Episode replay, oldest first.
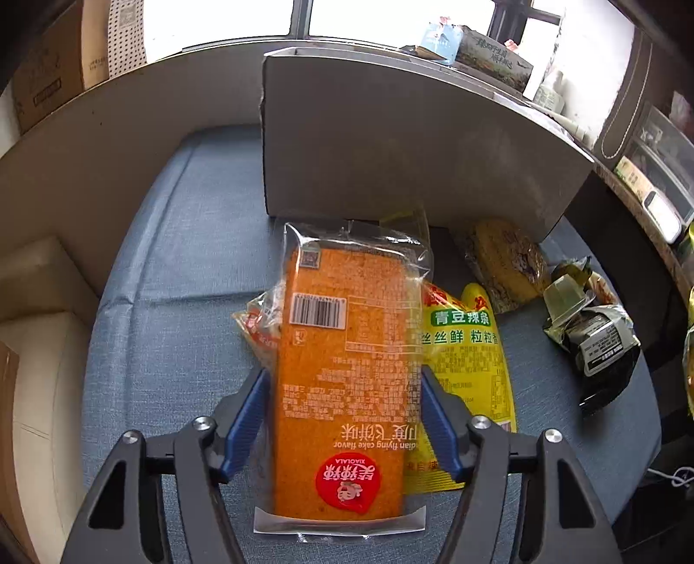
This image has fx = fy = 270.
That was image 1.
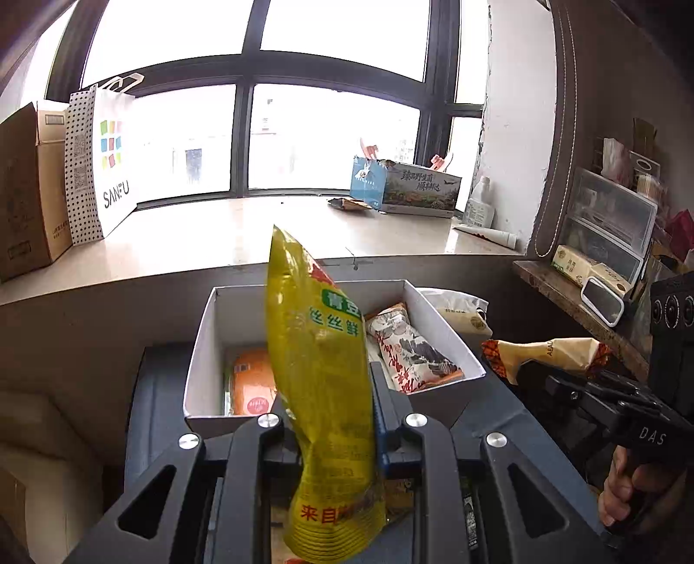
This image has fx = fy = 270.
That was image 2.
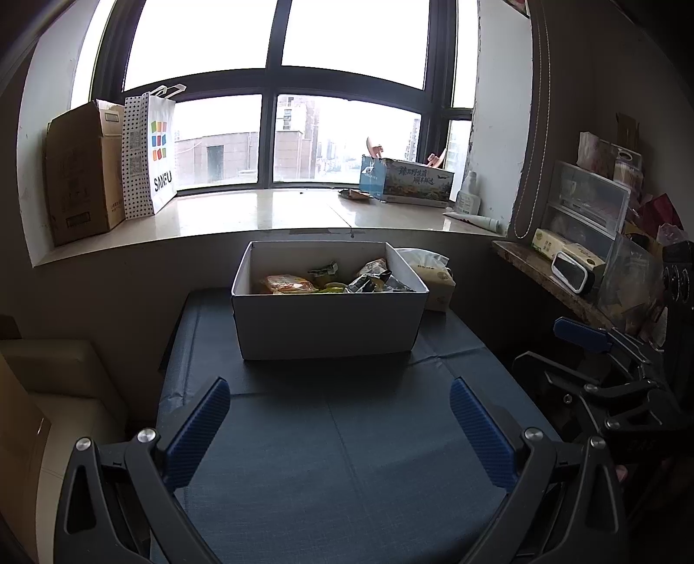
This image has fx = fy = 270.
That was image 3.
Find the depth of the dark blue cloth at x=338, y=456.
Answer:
Roughly 28.3cm from the viewpoint.
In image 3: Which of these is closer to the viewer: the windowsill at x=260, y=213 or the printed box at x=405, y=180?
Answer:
Pretty sure it's the windowsill.
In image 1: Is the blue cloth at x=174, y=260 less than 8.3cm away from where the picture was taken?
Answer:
no
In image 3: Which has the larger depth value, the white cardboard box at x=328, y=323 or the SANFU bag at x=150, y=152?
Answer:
The SANFU bag is the more distant one.
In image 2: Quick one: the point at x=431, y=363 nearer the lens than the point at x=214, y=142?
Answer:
yes
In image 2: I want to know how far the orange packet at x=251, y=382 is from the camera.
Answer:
It's 31.2cm away.
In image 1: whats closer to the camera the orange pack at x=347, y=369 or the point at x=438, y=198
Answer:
Closer: the orange pack at x=347, y=369
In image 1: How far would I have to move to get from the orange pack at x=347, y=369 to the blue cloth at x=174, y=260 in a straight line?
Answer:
14.1cm or so.
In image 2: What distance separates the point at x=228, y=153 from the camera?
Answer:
The camera is 73.8cm from the point at x=228, y=153.
